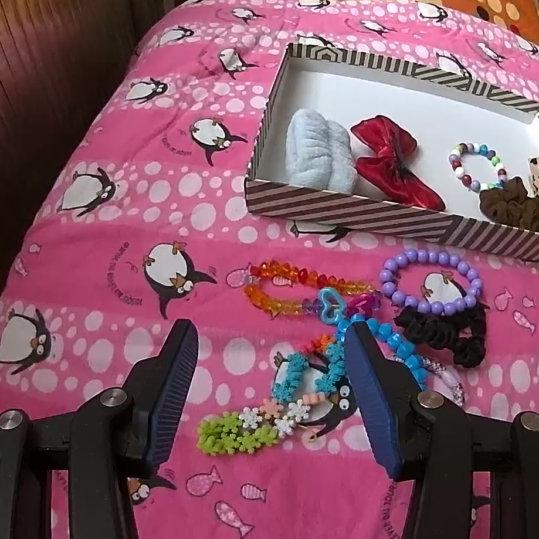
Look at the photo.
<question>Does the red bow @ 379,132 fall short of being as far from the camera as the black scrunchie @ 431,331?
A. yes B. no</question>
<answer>B. no</answer>
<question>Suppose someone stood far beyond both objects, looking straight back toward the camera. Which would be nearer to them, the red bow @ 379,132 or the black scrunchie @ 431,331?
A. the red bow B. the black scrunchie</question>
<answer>A. the red bow</answer>
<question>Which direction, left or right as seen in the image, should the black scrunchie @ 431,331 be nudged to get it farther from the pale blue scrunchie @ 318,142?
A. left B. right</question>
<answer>B. right</answer>
